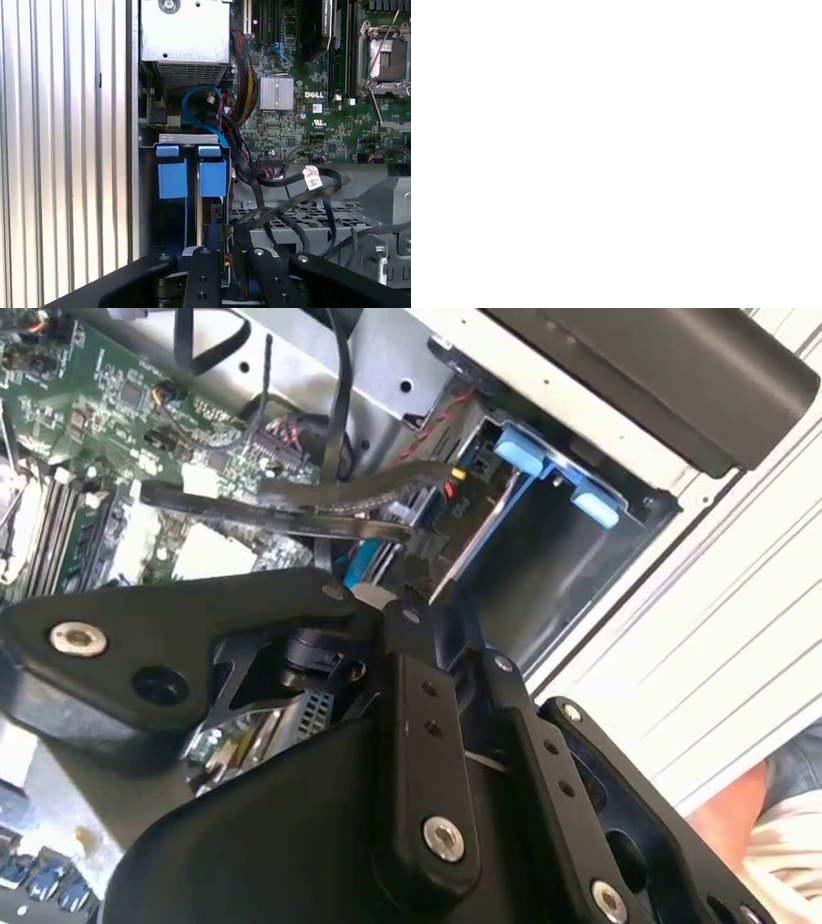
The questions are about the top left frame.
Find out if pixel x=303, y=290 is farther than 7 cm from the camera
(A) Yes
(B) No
(A) Yes
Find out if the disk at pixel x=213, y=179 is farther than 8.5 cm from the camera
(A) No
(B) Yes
(B) Yes
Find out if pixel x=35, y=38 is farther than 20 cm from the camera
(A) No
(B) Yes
(B) Yes
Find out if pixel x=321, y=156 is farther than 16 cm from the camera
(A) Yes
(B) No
(A) Yes
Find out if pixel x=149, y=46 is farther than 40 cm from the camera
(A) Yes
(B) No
(B) No
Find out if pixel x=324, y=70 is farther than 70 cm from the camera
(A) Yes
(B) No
(B) No
